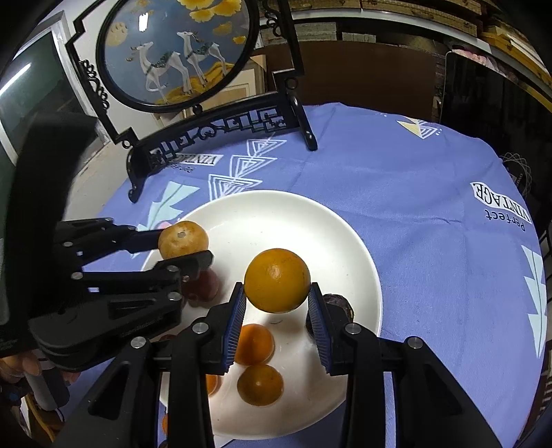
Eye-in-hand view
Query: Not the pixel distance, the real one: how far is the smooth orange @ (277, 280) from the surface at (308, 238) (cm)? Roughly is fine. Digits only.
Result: 13
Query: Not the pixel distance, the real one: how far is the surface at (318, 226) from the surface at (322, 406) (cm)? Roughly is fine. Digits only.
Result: 17
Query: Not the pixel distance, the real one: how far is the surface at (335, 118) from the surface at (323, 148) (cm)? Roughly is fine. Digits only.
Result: 12
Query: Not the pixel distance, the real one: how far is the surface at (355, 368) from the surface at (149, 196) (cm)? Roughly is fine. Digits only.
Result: 43
